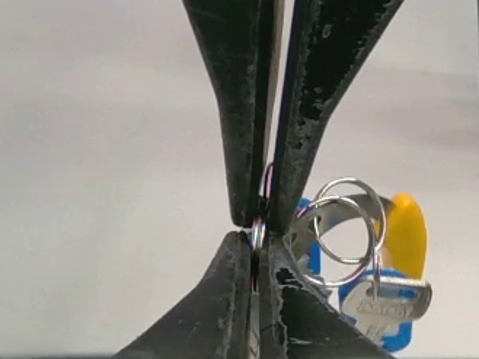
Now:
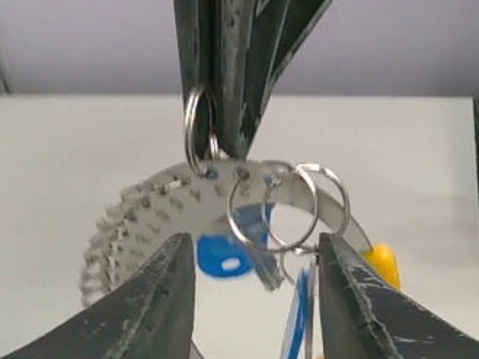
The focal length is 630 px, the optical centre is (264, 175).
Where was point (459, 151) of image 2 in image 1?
[460, 21]
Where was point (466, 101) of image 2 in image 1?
out of view
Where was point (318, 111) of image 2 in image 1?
out of view
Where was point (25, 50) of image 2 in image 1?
out of view
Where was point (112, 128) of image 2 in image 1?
out of view
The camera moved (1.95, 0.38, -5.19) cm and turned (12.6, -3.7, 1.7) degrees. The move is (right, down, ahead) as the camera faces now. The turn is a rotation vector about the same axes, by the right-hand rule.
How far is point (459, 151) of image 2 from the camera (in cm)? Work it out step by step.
In image 1: (460, 21)
Lens distortion: small
With the camera's turn undone = (460, 21) rotated by (-12.6, 3.7, -1.7) degrees = (496, 155)
Parallax in x = 496 − 459 = 37 px
Pixels from centre = 496 − 264 = 232 px
Depth = (focal length × move right − pixels from centre × move ahead) / parallax = (630 × 1.95 − 232 × (-5.19)) / 37 = (1228.5 − (-1204.08)) / 37 = 2432.58 / 37 = 65.7 cm
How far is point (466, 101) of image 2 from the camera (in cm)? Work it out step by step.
In image 1: out of view, so can't triangulate
Depth by eye ≈ 73.5 cm
